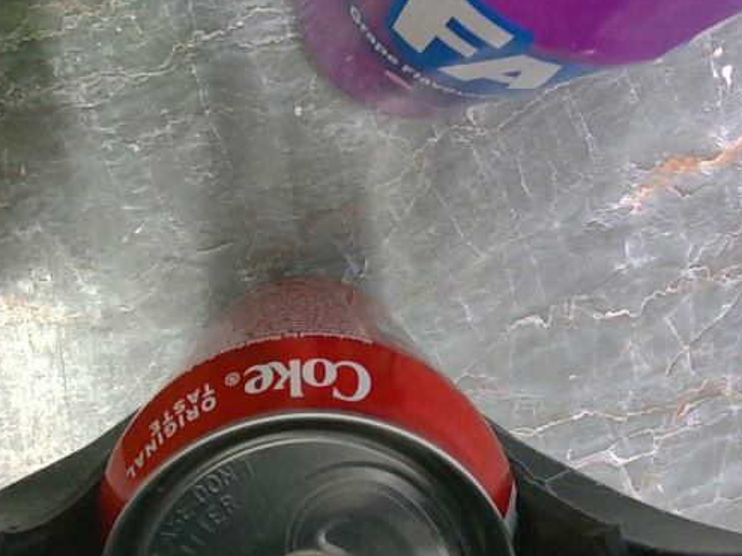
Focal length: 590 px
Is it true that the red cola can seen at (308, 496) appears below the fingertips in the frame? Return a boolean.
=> True.
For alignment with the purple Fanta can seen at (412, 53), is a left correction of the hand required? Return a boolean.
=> False
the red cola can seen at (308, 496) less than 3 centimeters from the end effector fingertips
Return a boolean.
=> False
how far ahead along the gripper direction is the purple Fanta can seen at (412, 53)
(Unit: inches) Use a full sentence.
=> Only counting the approach direction, the purple Fanta can seen at (412, 53) is forward of the fingertip plane by 1 inch.
